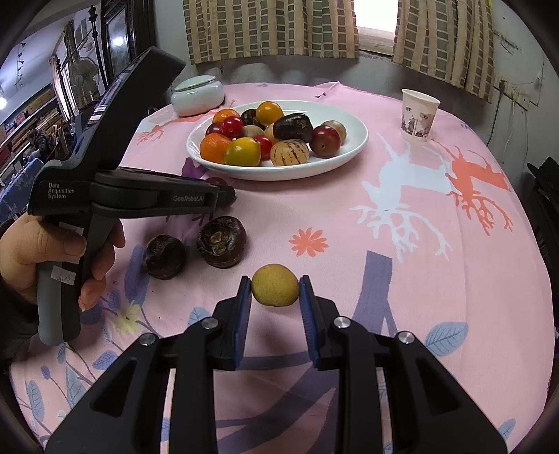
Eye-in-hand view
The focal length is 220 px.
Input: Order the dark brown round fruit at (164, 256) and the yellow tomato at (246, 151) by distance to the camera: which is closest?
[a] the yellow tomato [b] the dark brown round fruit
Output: b
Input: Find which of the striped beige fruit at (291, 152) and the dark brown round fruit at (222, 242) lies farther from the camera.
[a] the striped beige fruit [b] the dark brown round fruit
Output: a
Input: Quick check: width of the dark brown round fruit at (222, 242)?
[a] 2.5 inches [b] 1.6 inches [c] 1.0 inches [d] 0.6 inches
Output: b
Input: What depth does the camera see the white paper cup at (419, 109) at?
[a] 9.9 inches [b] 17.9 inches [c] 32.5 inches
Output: a
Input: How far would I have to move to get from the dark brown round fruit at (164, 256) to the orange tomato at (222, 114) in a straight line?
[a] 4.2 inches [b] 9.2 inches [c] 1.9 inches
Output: b
